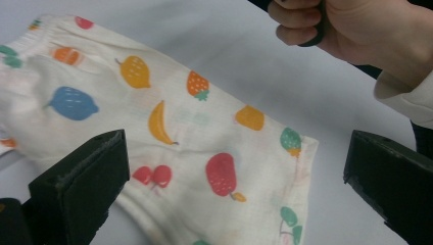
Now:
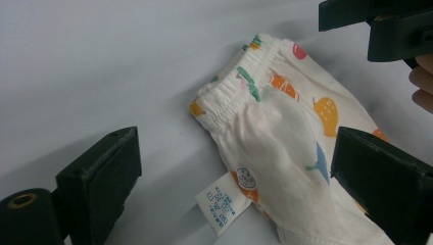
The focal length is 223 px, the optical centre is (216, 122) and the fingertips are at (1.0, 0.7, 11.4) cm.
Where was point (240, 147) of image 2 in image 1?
out of view
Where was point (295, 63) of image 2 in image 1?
[80, 33]
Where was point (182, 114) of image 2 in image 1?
out of view
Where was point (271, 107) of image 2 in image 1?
[29, 71]
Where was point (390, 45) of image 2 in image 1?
out of view
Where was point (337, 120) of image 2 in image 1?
[149, 73]
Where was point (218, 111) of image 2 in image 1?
out of view
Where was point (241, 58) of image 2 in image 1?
[15, 39]
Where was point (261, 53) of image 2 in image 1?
[40, 31]
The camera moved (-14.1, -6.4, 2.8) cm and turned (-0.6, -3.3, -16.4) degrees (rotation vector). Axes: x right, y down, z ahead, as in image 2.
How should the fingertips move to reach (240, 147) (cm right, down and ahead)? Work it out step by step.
In image 1: out of view, so can't triangulate
Depth by eye ≈ 12.5 cm
Right of the camera = (x − centre x) × depth ÷ focal length = (240 − 216) × 12.5 ÷ 223 = 1.3 cm
Down from the camera = (y − centre y) × depth ÷ focal length = (147 − 122) × 12.5 ÷ 223 = 1.4 cm
From the fingertips = (right, down, depth) − fingertips = (1.3, 1.4, 12.5) − (1.0, 0.7, 11.4) = (0.3, 0.7, 1.1) cm
If I closed now, would that point be between the fingertips? maybe
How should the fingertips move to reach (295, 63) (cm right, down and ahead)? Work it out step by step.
In image 1: (80, 33)
Lens distortion: small
With the camera's turn undone = (80, 33) rotated by (0.6, 3.3, 16.4) degrees = (126, 1)
Shift in x = 126 − 295 = -169 px
Pixels from centre = 126 − 216 = -90 px
Depth = (focal length × move right − pixels from centre × move ahead) ÷ shift = (223 × (-14.1) − (-90) × 2.8) ÷ (-169) = (-3144.3 − (-252)) ÷ (-169) = -2892.3 ÷ (-169) = 17.1 cm
Right of the camera = (x − centre x) × depth ÷ focal length = (295 − 216) × 17.1 ÷ 223 = 6.1 cm
Down from the camera = (y − centre y) × depth ÷ focal length = (63 − 122) × 17.1 ÷ 223 = -4.5 cm
From the fingertips = (right, down, depth) − fingertips = (6.1, -4.5, 17.1) − (1.0, 0.7, 11.4) = (5.1, -5.2, 5.7) cm
If I closed now, would that point be between the fingertips? no
